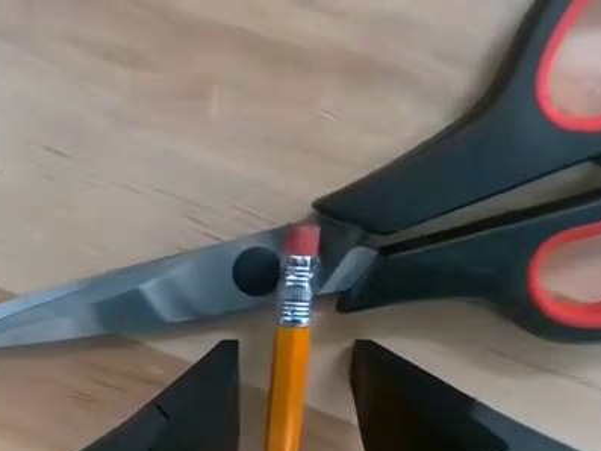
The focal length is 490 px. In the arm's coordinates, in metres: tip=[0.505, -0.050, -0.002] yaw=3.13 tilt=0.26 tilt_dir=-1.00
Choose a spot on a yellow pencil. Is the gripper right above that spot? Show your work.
Yellow pencil: pixel (286, 424)
Spot straight below the gripper: (304, 358)
Offset right in the image ≈ -0.003 m
Offset up in the image ≈ -0.011 m
Image right, in the arm's axes = (cos(yaw), sin(yaw)) = (cos(3.13), sin(3.13)) = (-1.000, 0.012)
Image up, in the arm's axes = (-sin(yaw), cos(yaw)) = (-0.012, -1.000)
Move = offset right × image right + offset up × image up = -0.003 × (-1.000, 0.012) + (-0.011) × (-0.012, -1.000) = (0.003, 0.011) m
New position = tip + move = (0.505, -0.050) + (0.003, 0.011) = (0.508, -0.039) m
Length of the move = √(0.003² + 0.011²) = 0.011 m
Lined up (within 0.02 m)? 0.011 < 0.02, so yes
